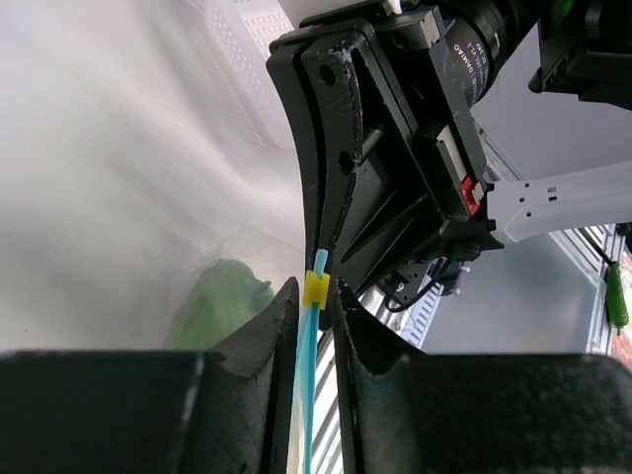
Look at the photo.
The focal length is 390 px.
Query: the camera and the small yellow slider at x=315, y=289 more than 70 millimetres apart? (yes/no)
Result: yes
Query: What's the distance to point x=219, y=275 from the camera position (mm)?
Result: 424
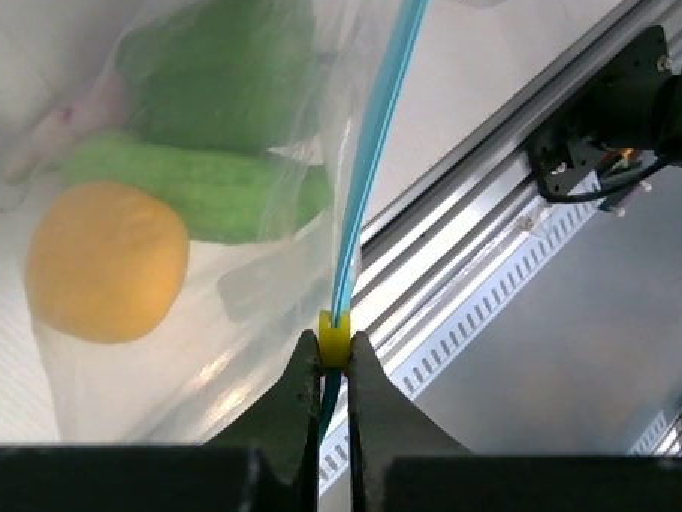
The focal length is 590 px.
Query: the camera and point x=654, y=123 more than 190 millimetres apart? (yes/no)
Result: yes
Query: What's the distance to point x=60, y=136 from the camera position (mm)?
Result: 309
